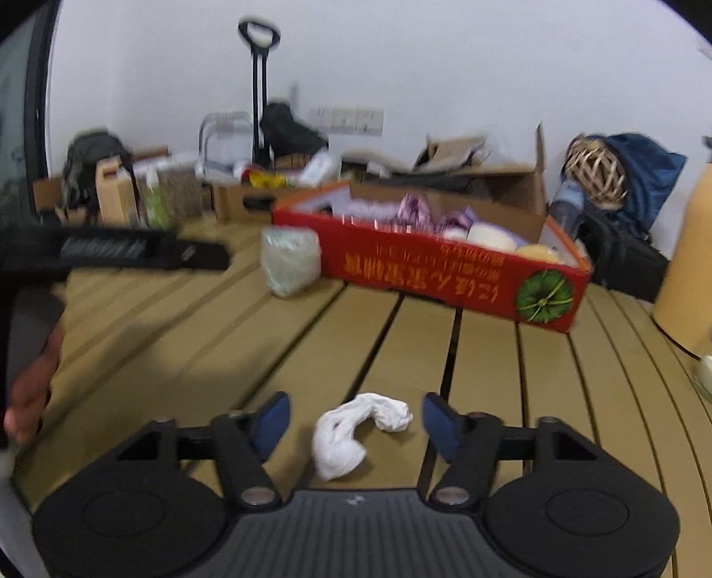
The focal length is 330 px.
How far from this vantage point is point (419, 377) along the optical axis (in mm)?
231

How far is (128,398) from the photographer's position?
7.32 inches

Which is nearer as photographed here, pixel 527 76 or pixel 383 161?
pixel 383 161

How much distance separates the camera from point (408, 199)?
1.403 feet

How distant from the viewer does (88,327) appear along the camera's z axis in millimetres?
251

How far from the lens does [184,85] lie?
3.233 feet

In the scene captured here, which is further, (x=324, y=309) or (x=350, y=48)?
(x=350, y=48)

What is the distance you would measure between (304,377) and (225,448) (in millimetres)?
149

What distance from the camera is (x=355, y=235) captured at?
307mm

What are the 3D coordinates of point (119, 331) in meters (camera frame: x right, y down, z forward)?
(-0.221, 0.009, 0.250)

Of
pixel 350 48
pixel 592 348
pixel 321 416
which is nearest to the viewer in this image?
pixel 321 416

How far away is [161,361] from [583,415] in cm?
32.0

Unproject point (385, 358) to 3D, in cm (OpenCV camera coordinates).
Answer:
(2.1, 2.8, 24.7)

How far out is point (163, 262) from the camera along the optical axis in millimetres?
134

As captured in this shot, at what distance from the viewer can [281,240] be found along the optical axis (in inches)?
11.43

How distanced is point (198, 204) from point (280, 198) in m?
0.210

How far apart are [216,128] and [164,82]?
0.423 m

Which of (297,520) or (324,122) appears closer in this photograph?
(297,520)

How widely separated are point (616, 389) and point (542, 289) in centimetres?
11.5

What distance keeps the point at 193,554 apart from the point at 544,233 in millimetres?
508

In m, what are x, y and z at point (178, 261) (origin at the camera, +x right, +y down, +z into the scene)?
(-0.086, -0.028, 0.140)

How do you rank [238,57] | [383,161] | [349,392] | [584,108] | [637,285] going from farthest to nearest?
[238,57] → [584,108] → [383,161] → [637,285] → [349,392]

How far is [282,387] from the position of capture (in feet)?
0.695
